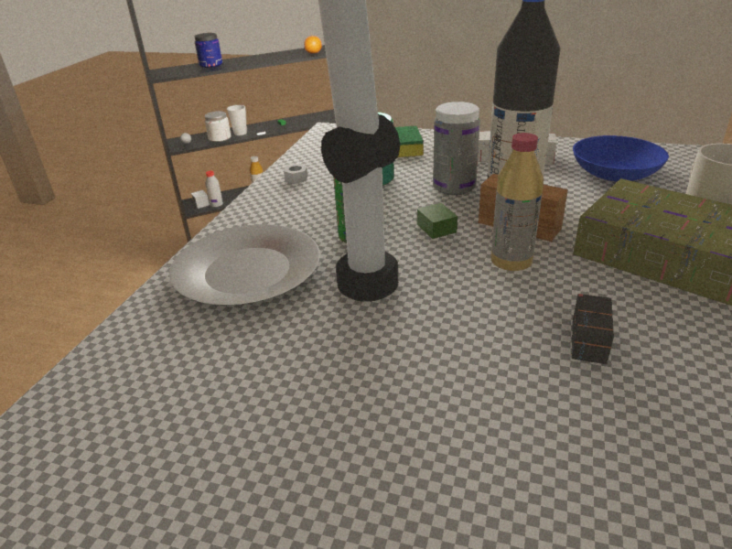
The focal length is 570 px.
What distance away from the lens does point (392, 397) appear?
1.917 ft

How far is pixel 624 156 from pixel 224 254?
2.373 ft

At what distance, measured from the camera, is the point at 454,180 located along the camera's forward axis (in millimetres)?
940

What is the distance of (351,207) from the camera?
668 mm

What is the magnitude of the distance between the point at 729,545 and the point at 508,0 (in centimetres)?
114.0

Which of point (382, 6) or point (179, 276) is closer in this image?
point (179, 276)

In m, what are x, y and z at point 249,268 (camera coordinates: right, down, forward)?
(-0.161, -0.008, 0.793)

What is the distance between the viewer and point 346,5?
555mm

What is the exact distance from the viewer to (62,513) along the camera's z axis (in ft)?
1.606

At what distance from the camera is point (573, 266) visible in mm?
767

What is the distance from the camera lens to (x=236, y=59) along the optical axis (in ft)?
7.088

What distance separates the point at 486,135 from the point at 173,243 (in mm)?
1927

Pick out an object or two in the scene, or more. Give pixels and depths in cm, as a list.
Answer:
- bowl (619, 157): 103.4 cm
- nut (296, 173): 101.9 cm
- bottle (517, 206): 71.3 cm
- jar (456, 147): 90.8 cm

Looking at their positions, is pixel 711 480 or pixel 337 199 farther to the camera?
pixel 337 199

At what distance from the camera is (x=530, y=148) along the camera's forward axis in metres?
0.684

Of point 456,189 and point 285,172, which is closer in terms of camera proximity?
point 456,189

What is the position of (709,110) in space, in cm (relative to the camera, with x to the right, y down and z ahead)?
(74.7, -35.7, 124.8)

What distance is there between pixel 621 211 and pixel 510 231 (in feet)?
0.523
